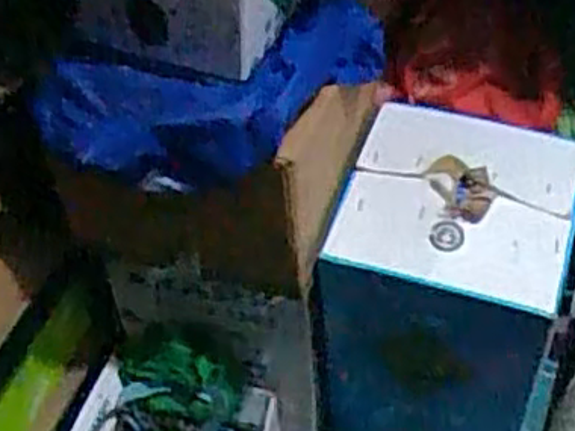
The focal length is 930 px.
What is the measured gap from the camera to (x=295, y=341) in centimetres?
109.1

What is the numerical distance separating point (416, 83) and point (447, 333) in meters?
0.295

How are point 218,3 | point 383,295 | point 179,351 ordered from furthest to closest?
point 179,351 → point 383,295 → point 218,3

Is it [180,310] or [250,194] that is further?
[180,310]

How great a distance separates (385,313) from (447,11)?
1.121 ft

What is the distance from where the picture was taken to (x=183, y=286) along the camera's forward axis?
3.505 feet

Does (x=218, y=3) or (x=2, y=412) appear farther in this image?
(x=2, y=412)

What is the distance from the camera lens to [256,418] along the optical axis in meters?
1.175

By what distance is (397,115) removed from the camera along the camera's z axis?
107.1 cm

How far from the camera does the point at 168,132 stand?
0.839m

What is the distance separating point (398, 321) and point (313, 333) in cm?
10.5

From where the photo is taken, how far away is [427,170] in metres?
1.000

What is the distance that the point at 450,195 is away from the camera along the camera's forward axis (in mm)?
981

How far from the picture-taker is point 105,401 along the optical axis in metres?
1.102

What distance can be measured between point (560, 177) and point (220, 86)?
39.2cm

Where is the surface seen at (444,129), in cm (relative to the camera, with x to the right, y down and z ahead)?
(17.7, -9.7, 104.2)

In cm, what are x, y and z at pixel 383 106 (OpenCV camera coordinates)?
(11.2, -12.7, 107.9)

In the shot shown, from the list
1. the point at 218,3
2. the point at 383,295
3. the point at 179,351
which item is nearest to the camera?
the point at 218,3

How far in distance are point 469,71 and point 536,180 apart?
168 millimetres

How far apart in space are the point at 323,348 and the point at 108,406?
0.855ft

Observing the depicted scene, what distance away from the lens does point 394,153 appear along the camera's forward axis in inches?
40.40

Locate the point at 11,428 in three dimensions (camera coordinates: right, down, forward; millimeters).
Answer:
(-305, 235, 1043)
